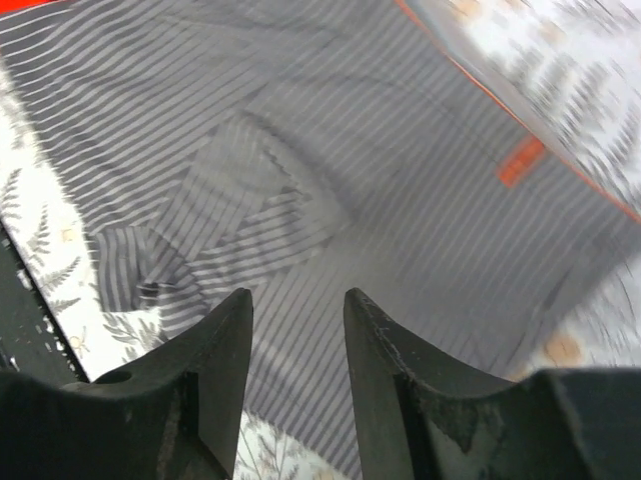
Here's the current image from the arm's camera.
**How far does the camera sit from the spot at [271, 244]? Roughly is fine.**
around 27 centimetres

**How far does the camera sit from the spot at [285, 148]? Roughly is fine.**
around 27 centimetres

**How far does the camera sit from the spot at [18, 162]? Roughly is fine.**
around 28 centimetres

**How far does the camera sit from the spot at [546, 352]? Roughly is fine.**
around 26 centimetres

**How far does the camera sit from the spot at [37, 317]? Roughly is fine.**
around 28 centimetres

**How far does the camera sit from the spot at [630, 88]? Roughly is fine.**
around 25 centimetres

